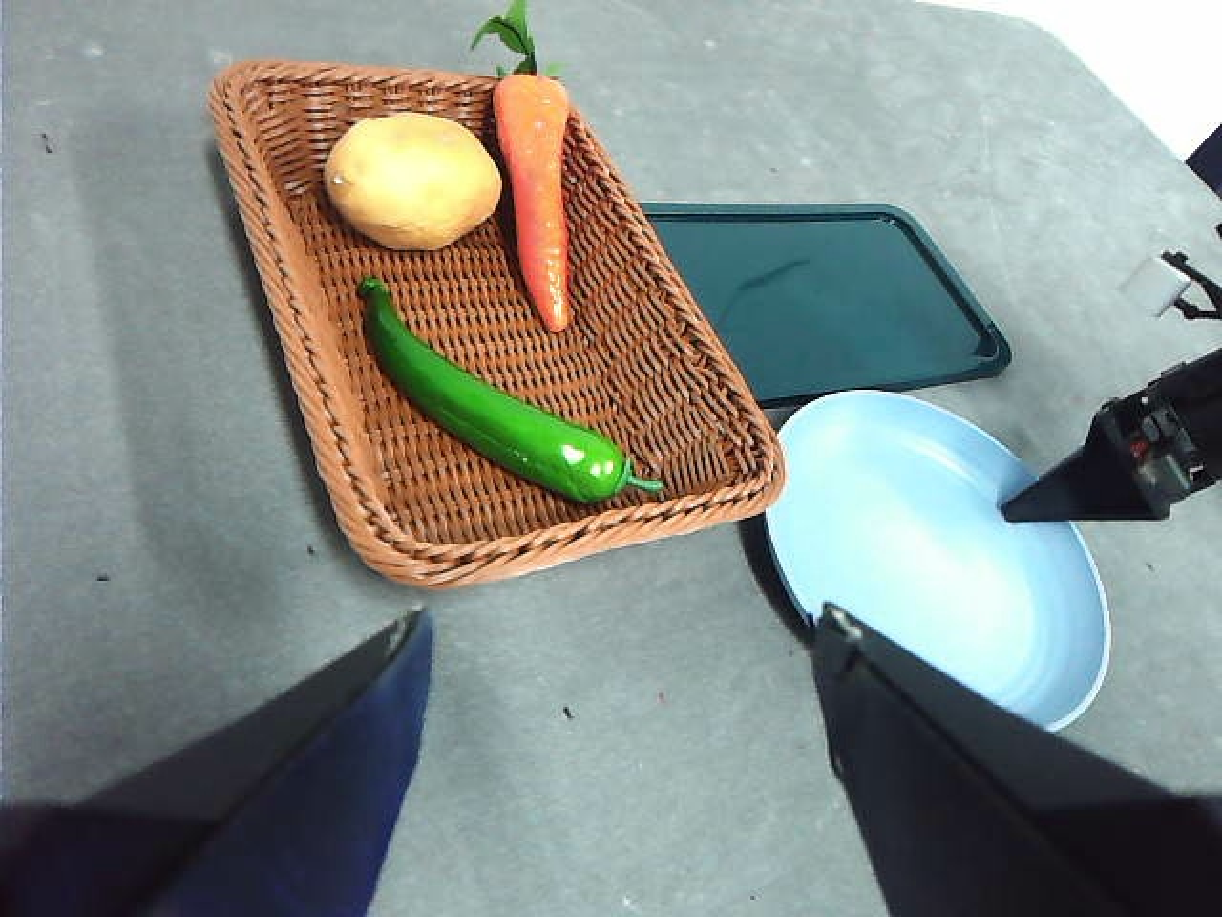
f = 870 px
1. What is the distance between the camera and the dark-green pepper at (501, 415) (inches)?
About 14.6 in.
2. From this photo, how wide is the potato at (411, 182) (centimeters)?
About 8.4 cm.
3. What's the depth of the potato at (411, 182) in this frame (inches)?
About 15.8 in.
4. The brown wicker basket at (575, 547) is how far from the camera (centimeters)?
About 32.4 cm.
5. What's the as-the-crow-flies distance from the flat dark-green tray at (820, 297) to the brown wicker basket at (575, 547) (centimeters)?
About 31.4 cm.
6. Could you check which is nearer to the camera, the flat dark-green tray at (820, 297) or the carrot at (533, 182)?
The carrot.
